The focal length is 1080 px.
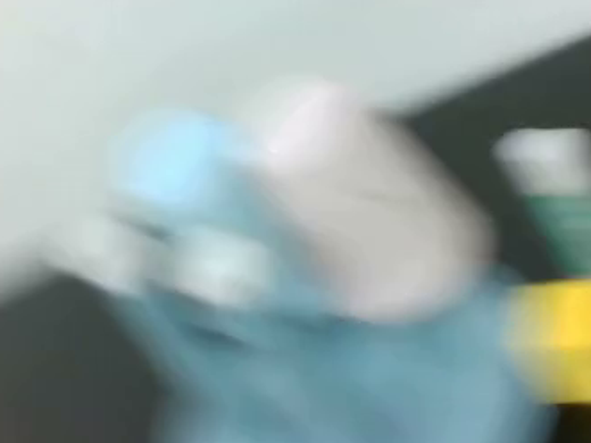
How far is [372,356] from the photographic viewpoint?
0.48 metres

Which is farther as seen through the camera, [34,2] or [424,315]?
[34,2]

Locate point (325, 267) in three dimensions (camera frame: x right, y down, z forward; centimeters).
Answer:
(1.2, 1.7, 41.0)

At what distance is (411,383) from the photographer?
17.96 inches

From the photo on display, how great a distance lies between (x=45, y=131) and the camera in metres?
0.66

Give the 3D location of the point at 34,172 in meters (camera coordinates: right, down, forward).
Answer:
(-0.167, -0.032, 0.684)

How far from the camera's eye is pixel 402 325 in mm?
480

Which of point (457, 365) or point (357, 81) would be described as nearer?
point (457, 365)

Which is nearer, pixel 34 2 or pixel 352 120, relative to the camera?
pixel 352 120

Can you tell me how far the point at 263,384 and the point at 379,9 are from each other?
24.0 cm

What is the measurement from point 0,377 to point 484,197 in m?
0.31

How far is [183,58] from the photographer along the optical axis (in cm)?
62.0

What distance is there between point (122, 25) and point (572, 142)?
29.7 cm

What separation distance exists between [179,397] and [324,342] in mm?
93

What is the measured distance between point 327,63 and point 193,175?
231mm

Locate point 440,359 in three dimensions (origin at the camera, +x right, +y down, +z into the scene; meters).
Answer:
(0.060, 0.057, 0.452)

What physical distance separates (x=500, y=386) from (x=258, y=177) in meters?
0.13

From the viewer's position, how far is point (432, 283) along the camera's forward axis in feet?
1.34

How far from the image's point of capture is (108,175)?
2.236 feet

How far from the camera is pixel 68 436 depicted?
22.37 inches

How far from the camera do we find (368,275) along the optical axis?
0.40 m
